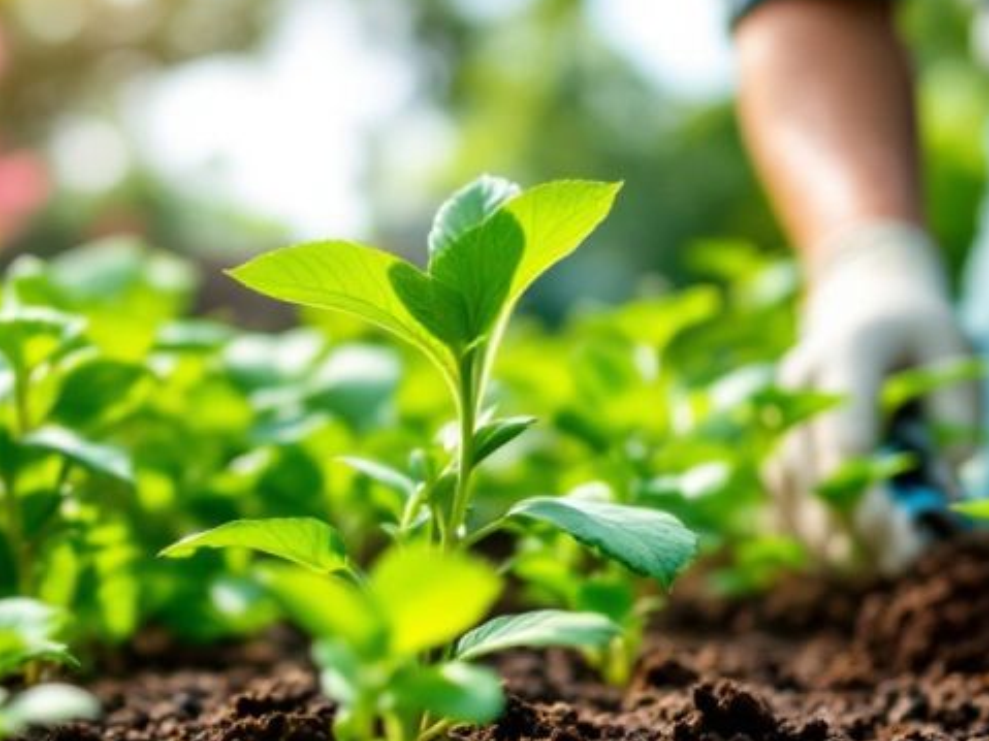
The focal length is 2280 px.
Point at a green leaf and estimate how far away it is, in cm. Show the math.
Pixel: (343, 287)
Edge pixels: (259, 256), (451, 356)
Size in the image = √((451 − 259)² + (356 − 256)²) = 216 px
True size ≈ 6.5 cm
Depth = focal length × true size ÷ size in the image = 2280 × 6.5 ÷ 216 = 68.6 cm
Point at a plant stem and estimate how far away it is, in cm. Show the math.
Pixel: (465, 455)
Edge pixels: (457, 545), (473, 364)
Size in the image = √((473 − 457)² + (545 − 364)²) = 182 px
True size ≈ 5.8 cm
Depth = focal length × true size ÷ size in the image = 2280 × 5.8 ÷ 182 = 72.7 cm
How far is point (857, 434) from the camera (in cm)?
118.8
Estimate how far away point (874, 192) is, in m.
1.402
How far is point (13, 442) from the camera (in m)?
0.883
